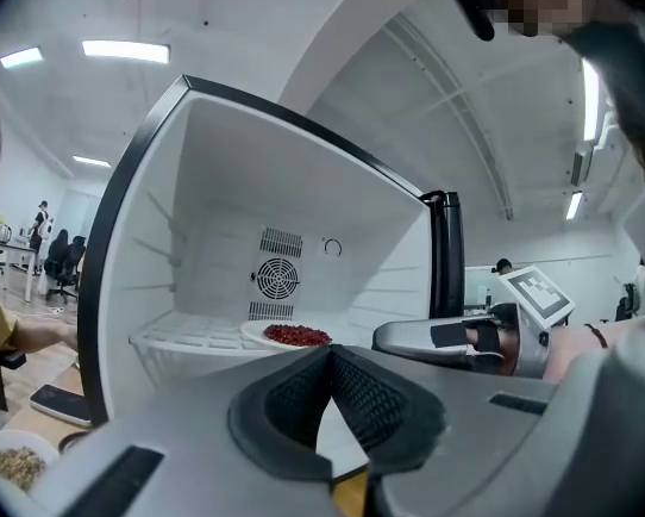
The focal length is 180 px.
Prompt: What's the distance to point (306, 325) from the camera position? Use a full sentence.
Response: Along the camera's viewing axis, point (306, 325) is 37.1 centimeters out.

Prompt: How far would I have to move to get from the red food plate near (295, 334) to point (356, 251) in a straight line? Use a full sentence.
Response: Between the red food plate near (295, 334) and point (356, 251), the distance is 26.5 centimeters.

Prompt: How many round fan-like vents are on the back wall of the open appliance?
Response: There is one round vent.

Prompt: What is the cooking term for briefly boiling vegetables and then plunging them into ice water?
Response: Blanching

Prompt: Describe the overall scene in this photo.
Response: A gripper with dark textured pads is in front of an open, white-lined appliance that looks like a small fridge or oven, with a plate of food inside. Around it is a bright white room with ceiling lights, and a few people are partly visible. A bowl of food and a dark flat device sit on the surface at the left.

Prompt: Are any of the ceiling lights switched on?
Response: Yes, they are.

